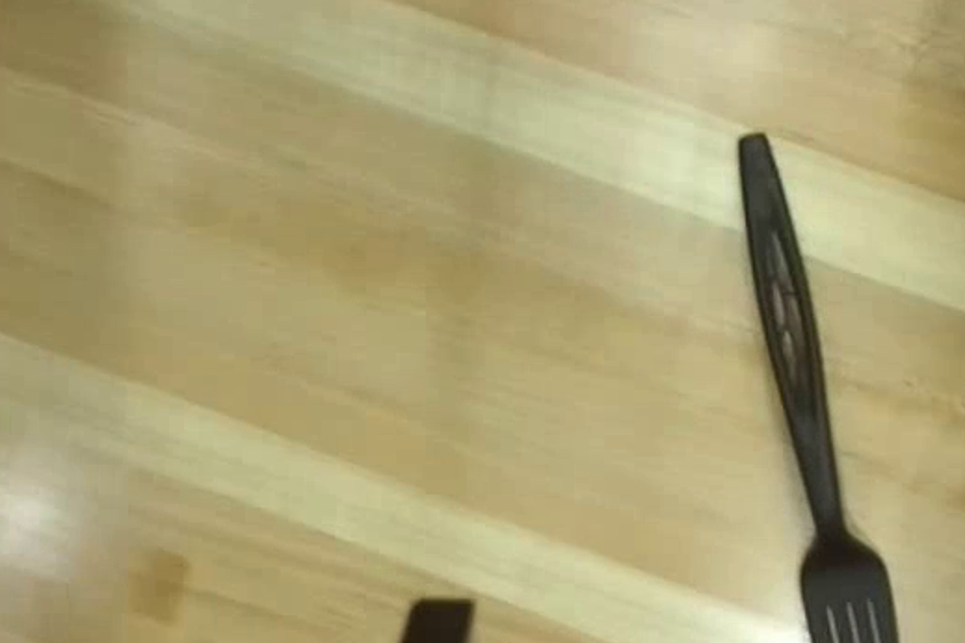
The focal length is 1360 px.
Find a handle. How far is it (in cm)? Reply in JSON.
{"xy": [794, 331], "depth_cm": 36.7}
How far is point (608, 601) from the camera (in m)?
0.414
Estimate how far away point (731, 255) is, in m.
0.368
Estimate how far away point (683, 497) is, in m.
0.397
